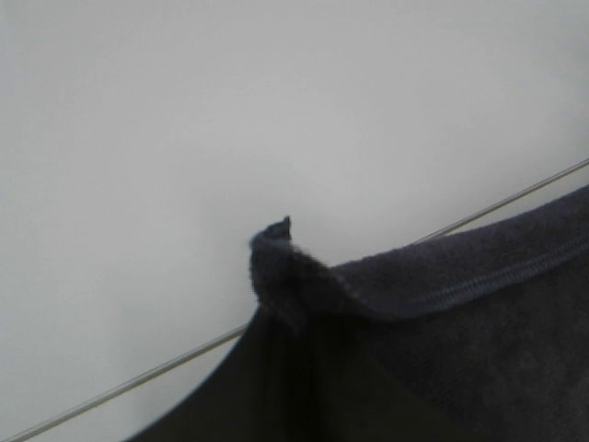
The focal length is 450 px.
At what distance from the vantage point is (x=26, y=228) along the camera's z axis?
0.31 metres

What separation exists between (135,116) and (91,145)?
0.137ft

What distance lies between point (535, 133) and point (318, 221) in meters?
0.17

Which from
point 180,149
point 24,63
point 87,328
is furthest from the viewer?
point 24,63

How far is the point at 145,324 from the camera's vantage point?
257 millimetres

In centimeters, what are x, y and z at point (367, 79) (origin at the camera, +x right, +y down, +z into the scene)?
(6.2, -10.0, 37.6)

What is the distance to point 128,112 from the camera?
375 mm

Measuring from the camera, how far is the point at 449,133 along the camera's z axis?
32.9 centimetres

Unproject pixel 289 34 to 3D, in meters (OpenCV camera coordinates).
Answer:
(-0.003, -0.156, 0.427)

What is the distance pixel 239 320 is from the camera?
0.25 meters

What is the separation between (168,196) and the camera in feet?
1.03

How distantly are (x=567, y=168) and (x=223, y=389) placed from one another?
0.30 meters

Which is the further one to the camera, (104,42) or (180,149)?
(104,42)

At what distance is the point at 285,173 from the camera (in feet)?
1.05

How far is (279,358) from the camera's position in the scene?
84 millimetres

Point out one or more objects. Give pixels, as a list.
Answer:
- towel [281, 261]

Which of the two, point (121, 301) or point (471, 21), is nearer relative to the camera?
point (121, 301)

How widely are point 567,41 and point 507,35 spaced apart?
4.7 centimetres
